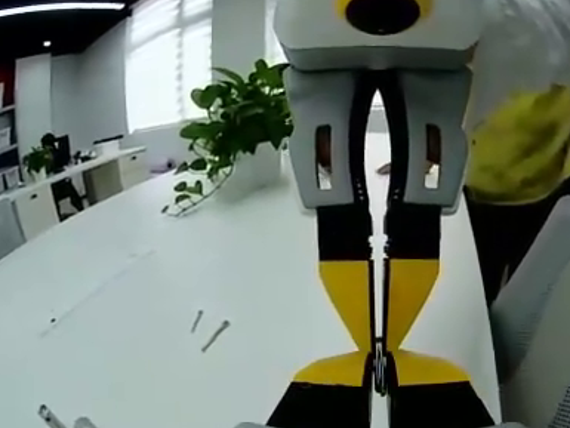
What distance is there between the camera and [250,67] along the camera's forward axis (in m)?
2.607

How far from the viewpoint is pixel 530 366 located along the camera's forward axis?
19.7 centimetres

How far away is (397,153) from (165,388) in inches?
11.83

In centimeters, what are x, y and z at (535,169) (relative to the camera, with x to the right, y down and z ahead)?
(50.5, -9.6, 48.6)

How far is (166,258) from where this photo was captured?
1.779 ft

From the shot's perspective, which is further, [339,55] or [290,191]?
[290,191]

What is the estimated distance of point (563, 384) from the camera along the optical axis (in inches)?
5.87

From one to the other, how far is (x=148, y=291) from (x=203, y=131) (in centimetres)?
46.4

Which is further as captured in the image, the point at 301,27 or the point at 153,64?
the point at 153,64

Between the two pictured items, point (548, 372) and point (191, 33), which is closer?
point (548, 372)

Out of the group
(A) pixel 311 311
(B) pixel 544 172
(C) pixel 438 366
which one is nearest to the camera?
(C) pixel 438 366

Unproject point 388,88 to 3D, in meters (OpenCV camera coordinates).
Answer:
(0.043, -0.056, 0.125)

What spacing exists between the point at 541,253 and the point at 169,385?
0.401 metres

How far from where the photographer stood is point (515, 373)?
21.1cm

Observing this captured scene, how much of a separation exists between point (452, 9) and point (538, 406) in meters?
0.298

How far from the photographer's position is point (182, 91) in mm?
3177

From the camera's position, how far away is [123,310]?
0.401 meters

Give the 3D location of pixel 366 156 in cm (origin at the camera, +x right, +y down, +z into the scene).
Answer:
(31.1, -22.6, 116.9)

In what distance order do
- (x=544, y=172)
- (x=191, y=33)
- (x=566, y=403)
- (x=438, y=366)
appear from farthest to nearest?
(x=191, y=33) > (x=544, y=172) > (x=566, y=403) > (x=438, y=366)

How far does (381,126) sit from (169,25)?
109.37 inches

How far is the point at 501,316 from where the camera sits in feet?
0.888

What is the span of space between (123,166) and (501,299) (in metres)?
3.327

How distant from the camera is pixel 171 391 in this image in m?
0.262
